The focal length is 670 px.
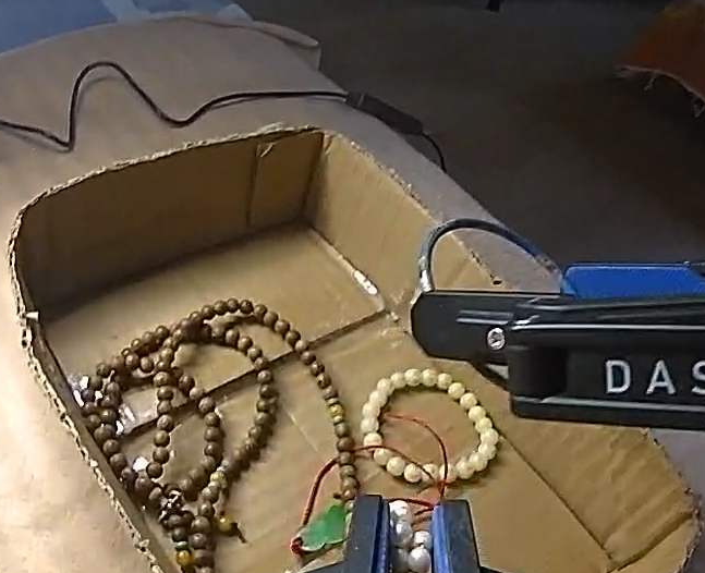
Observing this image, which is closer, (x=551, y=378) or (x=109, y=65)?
(x=551, y=378)

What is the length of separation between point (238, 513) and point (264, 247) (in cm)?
14.6

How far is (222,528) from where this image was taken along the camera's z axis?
0.773 ft

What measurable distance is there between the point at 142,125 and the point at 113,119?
21 mm

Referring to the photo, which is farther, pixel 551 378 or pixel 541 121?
pixel 541 121

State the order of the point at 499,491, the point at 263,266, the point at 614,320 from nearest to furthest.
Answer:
1. the point at 614,320
2. the point at 499,491
3. the point at 263,266

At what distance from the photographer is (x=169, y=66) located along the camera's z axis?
1.556 feet

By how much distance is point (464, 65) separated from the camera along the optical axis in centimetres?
137.2

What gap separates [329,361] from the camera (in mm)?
306

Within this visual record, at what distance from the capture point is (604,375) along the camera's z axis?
0.374 feet

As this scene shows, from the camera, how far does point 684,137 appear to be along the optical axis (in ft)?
4.644

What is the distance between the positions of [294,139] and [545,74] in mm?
1276

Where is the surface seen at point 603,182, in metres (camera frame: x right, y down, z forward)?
(0.454, -0.197, 1.161)

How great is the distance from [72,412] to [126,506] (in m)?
0.046

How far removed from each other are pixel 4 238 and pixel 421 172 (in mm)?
270

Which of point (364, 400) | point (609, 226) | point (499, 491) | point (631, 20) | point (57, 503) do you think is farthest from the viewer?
point (631, 20)

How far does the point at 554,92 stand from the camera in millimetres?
1385

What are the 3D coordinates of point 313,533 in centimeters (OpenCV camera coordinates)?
(-1.6, 9.2, 24.1)

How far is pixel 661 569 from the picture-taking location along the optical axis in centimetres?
20.8

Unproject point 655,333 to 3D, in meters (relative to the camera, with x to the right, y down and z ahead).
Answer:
(0.052, 0.008, 0.108)

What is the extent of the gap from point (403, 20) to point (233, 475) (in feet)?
4.636

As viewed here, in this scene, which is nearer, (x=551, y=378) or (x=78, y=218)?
(x=551, y=378)

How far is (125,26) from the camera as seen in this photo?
509mm
